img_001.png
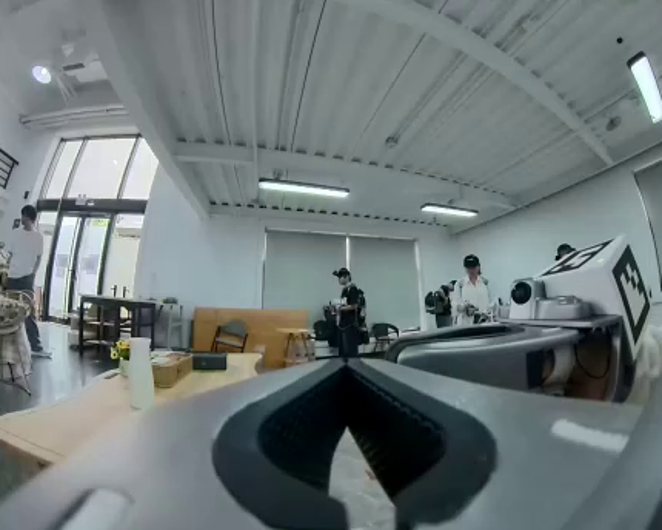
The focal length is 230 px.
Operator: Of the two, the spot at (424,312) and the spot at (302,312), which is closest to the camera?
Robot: The spot at (302,312)
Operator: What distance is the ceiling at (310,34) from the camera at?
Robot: 1.18 m
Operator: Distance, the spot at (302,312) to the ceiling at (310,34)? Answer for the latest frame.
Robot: 3.97 m
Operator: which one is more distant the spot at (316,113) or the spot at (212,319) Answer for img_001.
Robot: The spot at (212,319)
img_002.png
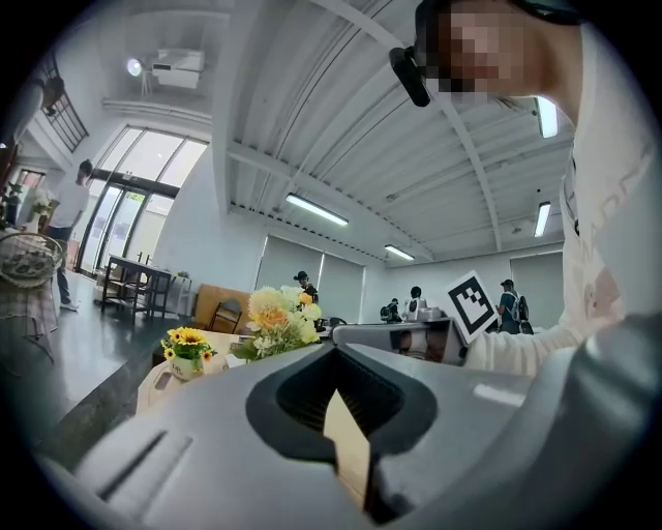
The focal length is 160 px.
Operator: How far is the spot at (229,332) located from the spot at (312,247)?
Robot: 2.97 m
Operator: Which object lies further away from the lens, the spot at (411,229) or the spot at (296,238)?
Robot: The spot at (296,238)
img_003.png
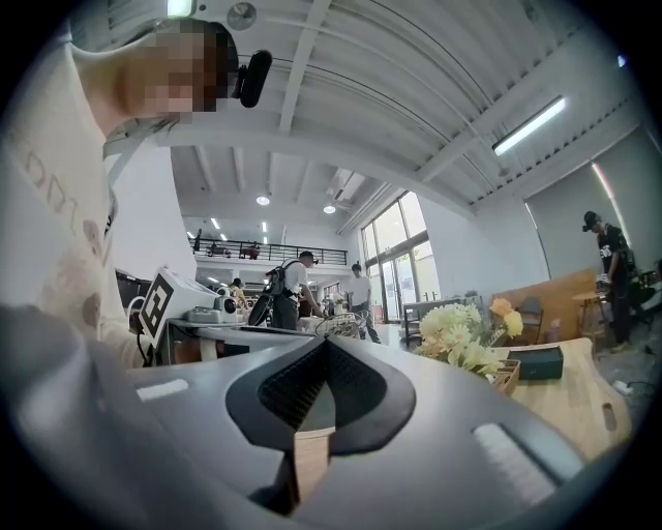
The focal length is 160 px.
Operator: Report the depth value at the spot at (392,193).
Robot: 5.16 m
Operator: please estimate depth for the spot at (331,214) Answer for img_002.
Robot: 2.57 m
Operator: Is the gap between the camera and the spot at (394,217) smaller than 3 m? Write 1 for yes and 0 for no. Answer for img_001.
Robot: 0
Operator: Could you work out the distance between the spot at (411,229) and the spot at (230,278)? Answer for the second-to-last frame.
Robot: 4.23 m
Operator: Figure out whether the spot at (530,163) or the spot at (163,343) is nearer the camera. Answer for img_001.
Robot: The spot at (530,163)
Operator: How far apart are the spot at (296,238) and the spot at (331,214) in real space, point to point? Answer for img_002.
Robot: 1.82 m
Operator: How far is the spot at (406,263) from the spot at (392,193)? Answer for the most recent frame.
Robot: 2.57 m
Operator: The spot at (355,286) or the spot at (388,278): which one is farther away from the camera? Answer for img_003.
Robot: The spot at (388,278)
